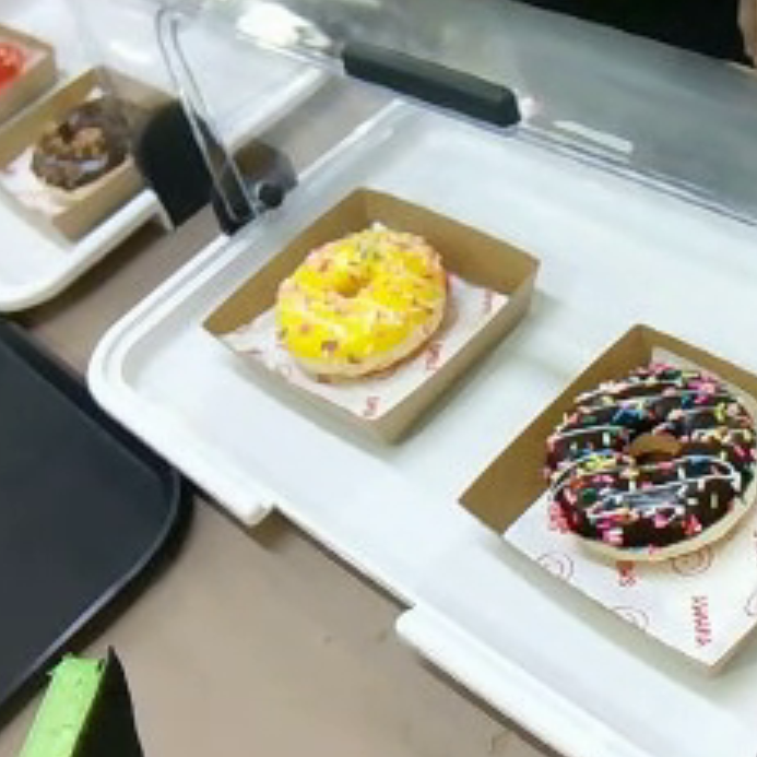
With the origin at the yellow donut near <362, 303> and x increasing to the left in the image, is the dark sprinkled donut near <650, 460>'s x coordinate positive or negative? negative
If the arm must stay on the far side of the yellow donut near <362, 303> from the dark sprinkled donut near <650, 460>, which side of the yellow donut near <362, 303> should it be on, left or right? left
